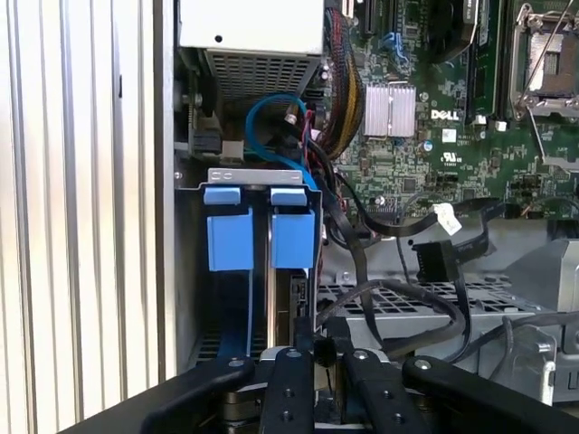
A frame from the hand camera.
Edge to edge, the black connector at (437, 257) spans 0.013m.
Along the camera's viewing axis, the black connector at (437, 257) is 0.122m out.
